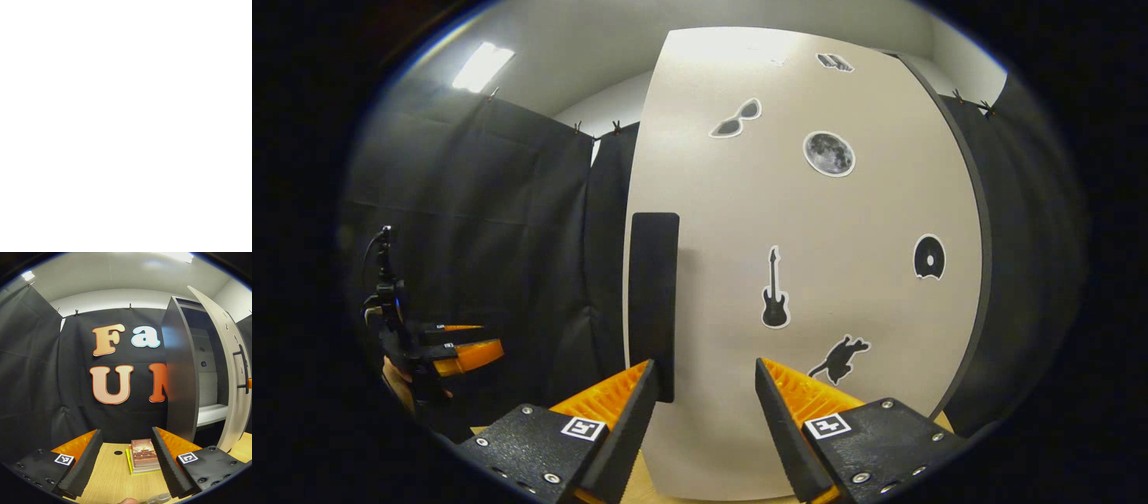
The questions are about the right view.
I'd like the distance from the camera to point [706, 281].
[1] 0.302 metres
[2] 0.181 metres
[2] 0.181 metres
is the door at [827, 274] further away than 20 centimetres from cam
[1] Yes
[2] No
[2] No
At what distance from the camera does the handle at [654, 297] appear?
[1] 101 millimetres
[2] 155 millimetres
[2] 155 millimetres
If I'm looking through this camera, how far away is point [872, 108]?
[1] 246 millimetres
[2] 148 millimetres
[2] 148 millimetres
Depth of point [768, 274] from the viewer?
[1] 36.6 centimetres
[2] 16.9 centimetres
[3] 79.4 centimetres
[2] 16.9 centimetres
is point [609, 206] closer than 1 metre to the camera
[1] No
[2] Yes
[2] Yes
